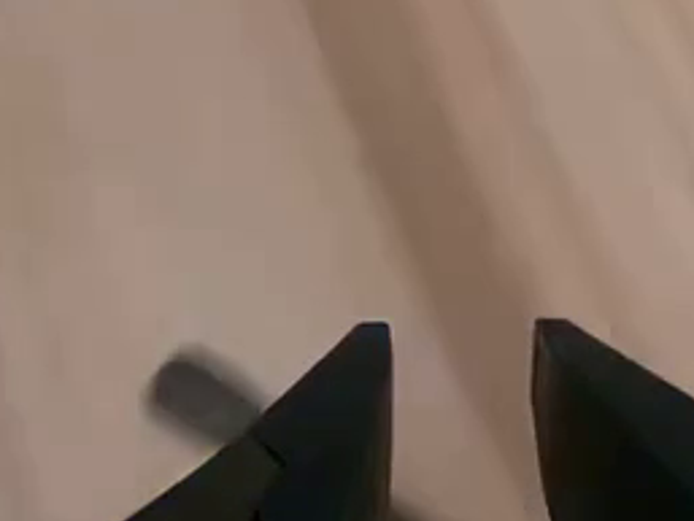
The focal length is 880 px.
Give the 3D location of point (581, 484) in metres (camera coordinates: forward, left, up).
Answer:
(0.085, -0.023, -0.022)

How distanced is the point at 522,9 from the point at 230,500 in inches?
9.03

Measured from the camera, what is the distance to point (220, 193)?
25.1 cm

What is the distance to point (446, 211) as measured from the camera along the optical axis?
24.7cm

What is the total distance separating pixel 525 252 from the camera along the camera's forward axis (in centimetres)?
24.4

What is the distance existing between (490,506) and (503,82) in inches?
4.74

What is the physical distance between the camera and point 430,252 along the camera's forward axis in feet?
0.802

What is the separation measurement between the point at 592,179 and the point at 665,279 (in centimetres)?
3.5

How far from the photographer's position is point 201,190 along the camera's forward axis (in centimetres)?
25.1

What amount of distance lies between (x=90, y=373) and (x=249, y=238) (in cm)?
5.5

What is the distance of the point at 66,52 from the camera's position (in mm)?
263

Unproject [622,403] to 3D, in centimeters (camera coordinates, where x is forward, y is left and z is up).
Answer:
(7.9, -2.5, -1.3)

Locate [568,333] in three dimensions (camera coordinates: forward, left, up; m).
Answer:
(0.099, -0.025, -0.008)

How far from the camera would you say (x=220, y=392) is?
9.30 inches

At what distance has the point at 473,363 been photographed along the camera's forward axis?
236 mm

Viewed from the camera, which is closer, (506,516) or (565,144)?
(506,516)

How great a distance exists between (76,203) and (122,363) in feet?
0.158

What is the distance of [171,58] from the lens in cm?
26.2

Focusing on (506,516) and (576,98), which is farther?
(576,98)

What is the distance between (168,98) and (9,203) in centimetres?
5.4
